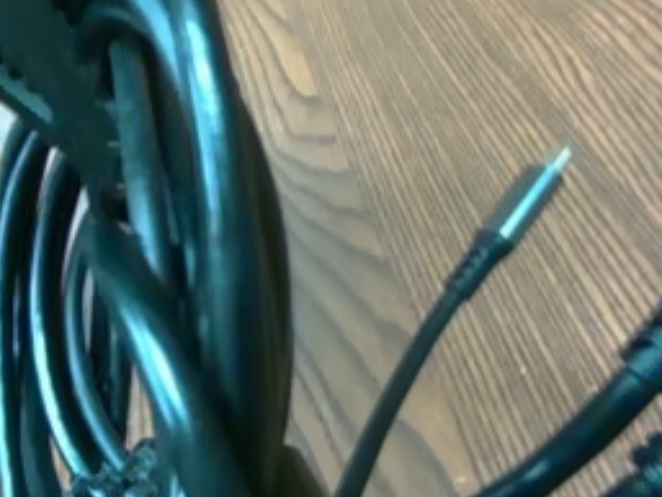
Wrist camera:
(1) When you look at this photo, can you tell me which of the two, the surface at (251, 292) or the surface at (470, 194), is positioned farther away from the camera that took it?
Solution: The surface at (470, 194).
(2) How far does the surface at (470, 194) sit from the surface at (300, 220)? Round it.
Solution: 8 cm.
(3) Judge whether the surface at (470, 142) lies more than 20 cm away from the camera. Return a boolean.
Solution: True
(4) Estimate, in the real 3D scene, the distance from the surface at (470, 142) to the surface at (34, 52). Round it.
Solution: 28 cm.
